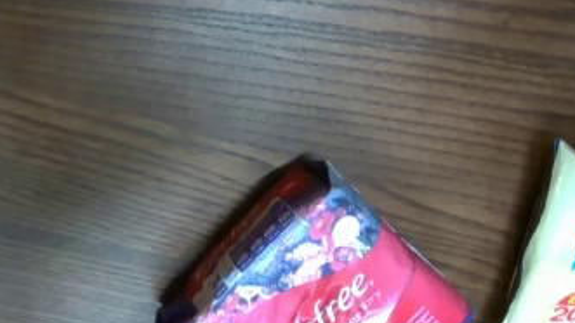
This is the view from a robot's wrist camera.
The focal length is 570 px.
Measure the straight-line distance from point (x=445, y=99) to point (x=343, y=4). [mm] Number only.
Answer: 80
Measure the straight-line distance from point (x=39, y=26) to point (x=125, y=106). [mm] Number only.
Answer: 57
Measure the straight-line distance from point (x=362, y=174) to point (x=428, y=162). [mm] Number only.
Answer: 40
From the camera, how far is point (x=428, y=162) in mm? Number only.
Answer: 339
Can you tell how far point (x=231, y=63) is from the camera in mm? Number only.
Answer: 296
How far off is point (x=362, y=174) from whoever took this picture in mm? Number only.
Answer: 331
